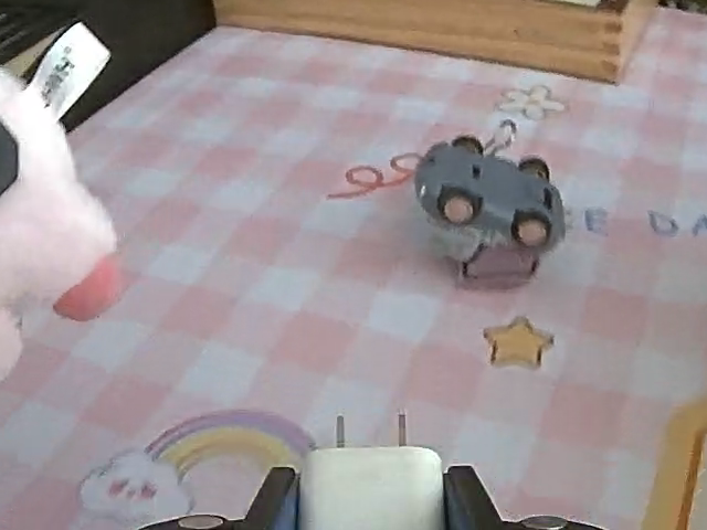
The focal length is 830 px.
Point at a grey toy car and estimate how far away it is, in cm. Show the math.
Pixel: (496, 215)
Endpoints: (459, 137), (529, 277)
Apparent span = √((529 - 459)² + (277 - 137)²) = 157 px
Real span ≈ 6.3 cm
Depth = focal length · real span / apparent span = 830 · 6.3 / 157 = 33.3 cm
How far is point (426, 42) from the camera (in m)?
0.497
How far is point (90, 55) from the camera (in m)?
0.165
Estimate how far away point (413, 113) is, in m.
0.446
